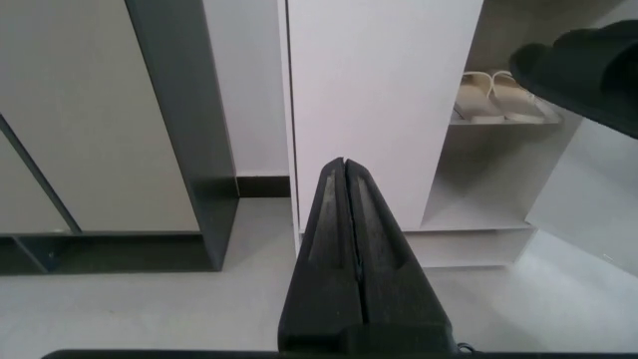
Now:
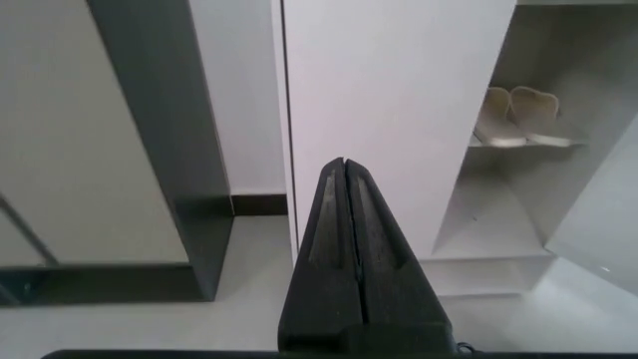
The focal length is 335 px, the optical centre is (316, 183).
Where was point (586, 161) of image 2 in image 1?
[559, 137]
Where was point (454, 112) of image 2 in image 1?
[435, 89]
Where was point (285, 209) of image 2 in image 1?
[288, 191]
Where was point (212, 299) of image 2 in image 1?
[220, 269]
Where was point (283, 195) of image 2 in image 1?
[286, 177]
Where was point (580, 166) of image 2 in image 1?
[554, 142]
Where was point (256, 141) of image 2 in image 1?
[260, 125]
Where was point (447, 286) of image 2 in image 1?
[435, 259]
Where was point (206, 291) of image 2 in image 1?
[215, 261]
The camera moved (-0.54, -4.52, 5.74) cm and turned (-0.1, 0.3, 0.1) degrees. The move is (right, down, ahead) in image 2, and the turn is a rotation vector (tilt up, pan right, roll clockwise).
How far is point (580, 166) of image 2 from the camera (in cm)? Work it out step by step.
In image 1: (554, 142)
Lens distortion: small
Corrected for the turn = (554, 142) rotated by (0.1, -0.3, -0.1) degrees = (551, 141)
Parallax in x = 551 - 580 = -29 px
Pixels from centre = 551 - 316 = 235 px
Depth = (focal length * move right - pixels from centre * move ahead) / parallax = (335 * (-0.54) - 235 * 5.74) / (-29) = (-180.9 - 1348.9) / (-29) = -1529.8 / (-29) = 52.8 cm
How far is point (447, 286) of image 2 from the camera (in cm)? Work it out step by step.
In image 1: (435, 259)
Lens distortion: small
Corrected for the turn = (435, 259) rotated by (0.1, -0.3, -0.1) degrees = (433, 258)
Parallax in y = 258 - 286 = -28 px
Pixels from centre = 258 - 183 = 75 px
Depth = (focal length * move down - pixels from centre * move ahead) / parallax = (335 * (-4.52) - 75 * 5.74) / (-28) = (-1514.2 - 430.5) / (-28) = -1944.7 / (-28) = 69.5 cm
